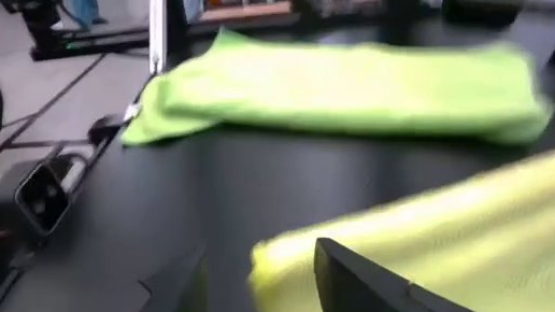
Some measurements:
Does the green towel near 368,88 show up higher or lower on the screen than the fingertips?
In the picture, the green towel near 368,88 appears higher than the fingertips.
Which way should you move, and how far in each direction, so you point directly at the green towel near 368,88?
Move the gripper 13.1 centimetres to the right and 3.2 centimetres up.
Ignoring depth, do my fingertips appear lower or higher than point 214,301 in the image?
The fingertips are higher in the image.
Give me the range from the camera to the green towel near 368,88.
Somewhere near 34.8 centimetres.
